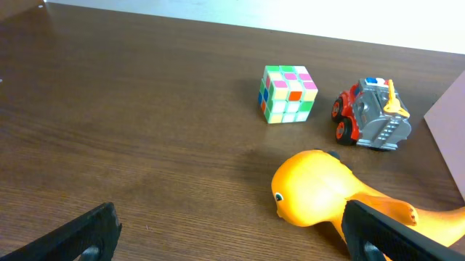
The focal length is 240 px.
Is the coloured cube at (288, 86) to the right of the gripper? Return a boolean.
True
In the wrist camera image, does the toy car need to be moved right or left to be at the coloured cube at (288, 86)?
Left
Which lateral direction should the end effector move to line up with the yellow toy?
Right
